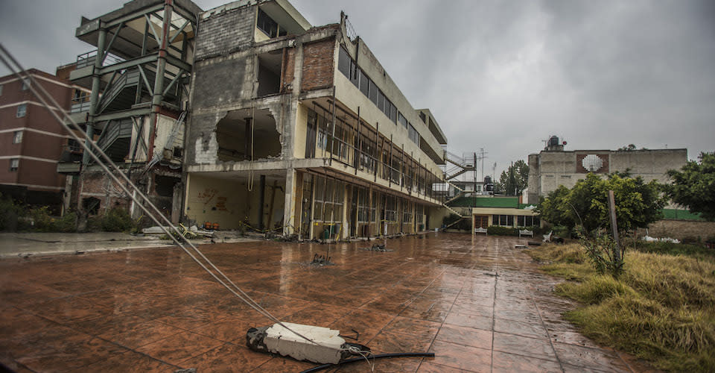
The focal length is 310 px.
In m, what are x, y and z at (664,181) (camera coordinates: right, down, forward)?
(31.18, -0.49, 31.73)

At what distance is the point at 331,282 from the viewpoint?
200 inches

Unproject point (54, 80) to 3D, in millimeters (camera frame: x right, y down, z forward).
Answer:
(-2203, -772, 2275)

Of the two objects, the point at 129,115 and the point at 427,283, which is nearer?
the point at 427,283

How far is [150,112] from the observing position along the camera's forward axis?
15156 mm

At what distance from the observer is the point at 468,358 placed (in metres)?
2.46

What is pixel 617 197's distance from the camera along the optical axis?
1438 centimetres

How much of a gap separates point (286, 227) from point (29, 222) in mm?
7071

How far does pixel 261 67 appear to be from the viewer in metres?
15.4

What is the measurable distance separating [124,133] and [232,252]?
12379 millimetres

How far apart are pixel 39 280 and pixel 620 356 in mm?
6408

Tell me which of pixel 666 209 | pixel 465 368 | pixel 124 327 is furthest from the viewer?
pixel 666 209

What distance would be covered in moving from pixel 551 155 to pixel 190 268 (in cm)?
3936

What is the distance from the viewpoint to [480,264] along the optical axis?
8453mm

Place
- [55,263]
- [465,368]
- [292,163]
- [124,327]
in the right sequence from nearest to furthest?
[465,368], [124,327], [55,263], [292,163]

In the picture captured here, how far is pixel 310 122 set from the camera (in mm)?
13820

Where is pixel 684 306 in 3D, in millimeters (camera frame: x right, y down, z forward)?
(3237, 1182, 3092)

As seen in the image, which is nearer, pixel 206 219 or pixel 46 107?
pixel 46 107

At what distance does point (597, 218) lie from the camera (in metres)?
15.2

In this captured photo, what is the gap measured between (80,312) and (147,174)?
1353cm

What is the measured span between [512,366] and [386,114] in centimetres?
1715

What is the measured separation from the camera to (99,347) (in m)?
2.29
